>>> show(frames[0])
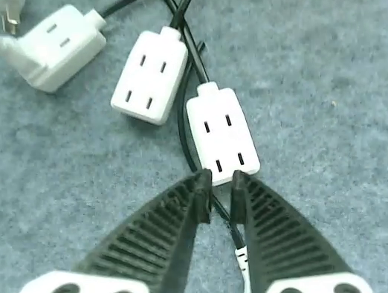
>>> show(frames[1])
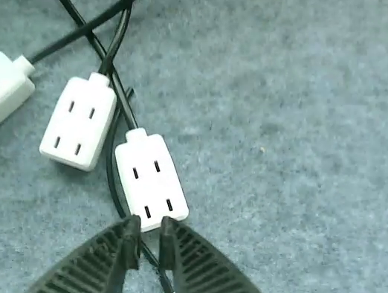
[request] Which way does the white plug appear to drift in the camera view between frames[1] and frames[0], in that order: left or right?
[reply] right
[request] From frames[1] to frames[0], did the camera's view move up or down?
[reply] down
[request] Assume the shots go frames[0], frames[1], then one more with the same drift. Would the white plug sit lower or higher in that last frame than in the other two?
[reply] lower
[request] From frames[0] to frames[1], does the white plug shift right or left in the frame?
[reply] left
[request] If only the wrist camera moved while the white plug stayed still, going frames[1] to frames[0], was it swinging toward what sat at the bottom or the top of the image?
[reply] the bottom
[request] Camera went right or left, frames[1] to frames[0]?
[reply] left
